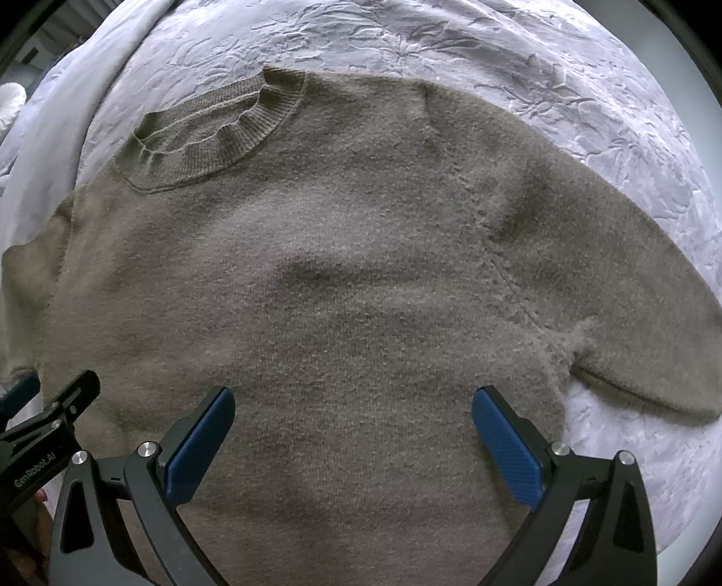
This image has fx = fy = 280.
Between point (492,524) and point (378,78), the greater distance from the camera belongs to point (378,78).
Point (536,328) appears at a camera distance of 12.5 cm.
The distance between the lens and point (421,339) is 12.4 cm.
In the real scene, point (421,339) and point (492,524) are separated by 11.7 cm, point to point.
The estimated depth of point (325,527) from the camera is 10.8 cm.
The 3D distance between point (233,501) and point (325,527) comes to 5.4 cm.
